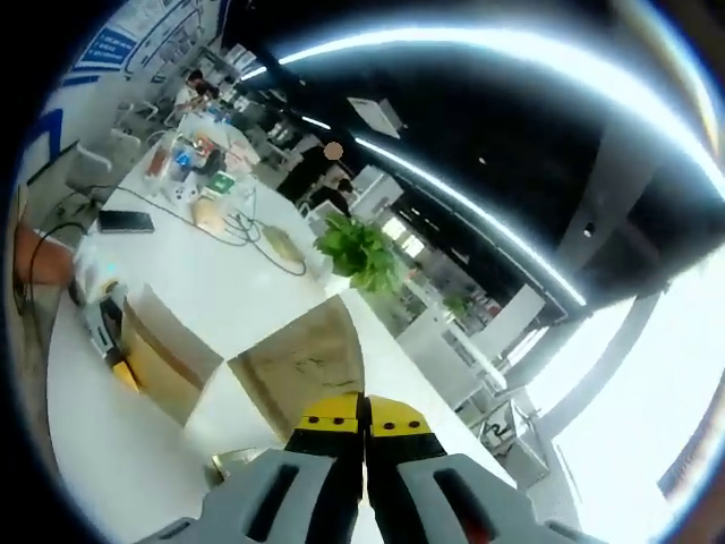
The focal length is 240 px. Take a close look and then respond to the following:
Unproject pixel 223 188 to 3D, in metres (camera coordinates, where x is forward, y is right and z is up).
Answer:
(0.664, -0.504, 0.306)

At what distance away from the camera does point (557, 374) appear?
2377 millimetres

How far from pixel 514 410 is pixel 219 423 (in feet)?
7.266

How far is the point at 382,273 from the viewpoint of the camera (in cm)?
89.7

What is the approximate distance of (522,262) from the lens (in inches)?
161.65

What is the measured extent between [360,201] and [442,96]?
11.194 ft

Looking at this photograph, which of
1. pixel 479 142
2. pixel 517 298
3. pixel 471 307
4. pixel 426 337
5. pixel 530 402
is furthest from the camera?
pixel 471 307

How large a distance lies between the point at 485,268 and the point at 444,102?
4.122 m

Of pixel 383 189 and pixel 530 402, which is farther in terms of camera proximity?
pixel 383 189

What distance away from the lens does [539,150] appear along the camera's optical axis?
1.825m

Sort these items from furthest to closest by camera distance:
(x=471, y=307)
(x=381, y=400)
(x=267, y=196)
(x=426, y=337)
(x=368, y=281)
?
(x=471, y=307) → (x=267, y=196) → (x=426, y=337) → (x=368, y=281) → (x=381, y=400)

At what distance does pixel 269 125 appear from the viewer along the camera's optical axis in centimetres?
496.8

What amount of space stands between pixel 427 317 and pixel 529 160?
2.447 meters

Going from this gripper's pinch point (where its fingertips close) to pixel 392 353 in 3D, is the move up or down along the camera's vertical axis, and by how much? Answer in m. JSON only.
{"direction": "down", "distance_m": 0.256}

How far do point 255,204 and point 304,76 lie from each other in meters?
4.777

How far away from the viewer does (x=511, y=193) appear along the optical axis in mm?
2883

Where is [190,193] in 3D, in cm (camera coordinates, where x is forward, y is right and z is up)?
(58.2, -58.9, 27.8)

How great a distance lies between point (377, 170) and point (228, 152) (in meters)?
4.978

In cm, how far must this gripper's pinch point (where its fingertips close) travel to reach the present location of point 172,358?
19.3

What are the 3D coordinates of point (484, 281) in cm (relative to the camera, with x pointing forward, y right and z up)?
(536.7, 268.6, -6.7)

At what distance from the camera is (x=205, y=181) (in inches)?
25.25

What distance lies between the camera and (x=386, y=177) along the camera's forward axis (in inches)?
213.15

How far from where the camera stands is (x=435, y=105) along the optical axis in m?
2.493

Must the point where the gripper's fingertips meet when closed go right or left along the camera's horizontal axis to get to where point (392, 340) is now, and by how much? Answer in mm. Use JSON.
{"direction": "right", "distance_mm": 83}

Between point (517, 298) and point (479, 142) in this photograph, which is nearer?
point (479, 142)

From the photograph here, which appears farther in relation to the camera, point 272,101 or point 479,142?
point 272,101

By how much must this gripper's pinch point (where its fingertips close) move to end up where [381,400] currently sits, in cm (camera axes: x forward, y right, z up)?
(-2.9, -0.7, 0.1)
